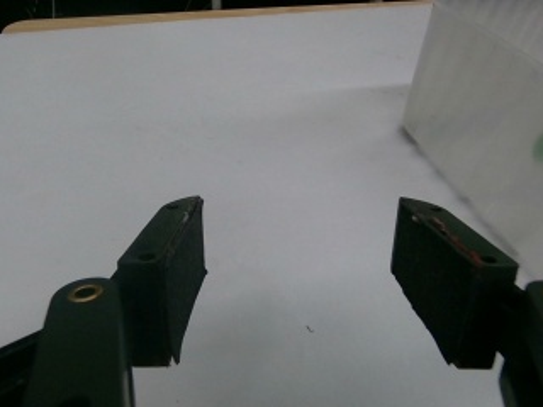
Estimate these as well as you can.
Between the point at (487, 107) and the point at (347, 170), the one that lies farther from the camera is the point at (347, 170).
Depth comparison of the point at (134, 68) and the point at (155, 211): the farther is the point at (134, 68).
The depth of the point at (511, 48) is 7.1 inches.
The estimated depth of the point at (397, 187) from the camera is 9.4 inches.
